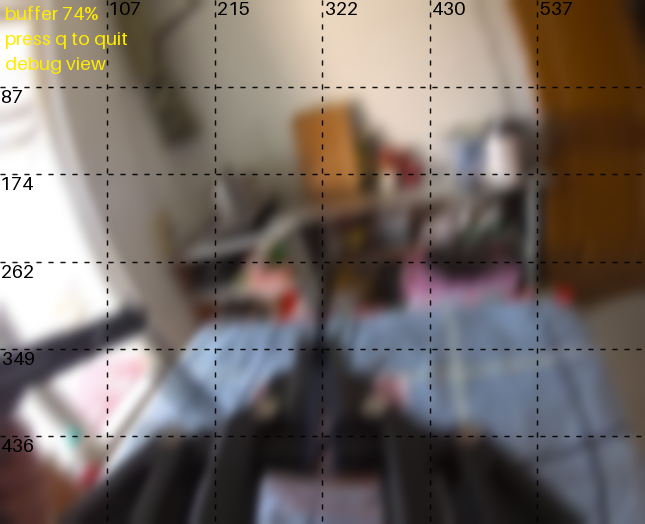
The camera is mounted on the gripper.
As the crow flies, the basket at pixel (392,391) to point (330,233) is 1.33 metres.
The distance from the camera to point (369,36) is 1.20 metres.
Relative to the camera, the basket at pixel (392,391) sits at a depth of 0.25 metres.
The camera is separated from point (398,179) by 1.37 metres.
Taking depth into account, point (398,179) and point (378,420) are 1.41 metres apart.
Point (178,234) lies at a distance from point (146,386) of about 0.90 metres.
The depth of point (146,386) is 1.42 metres.
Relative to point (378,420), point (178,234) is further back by 1.49 metres.
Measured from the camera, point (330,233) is 1.56 metres away.
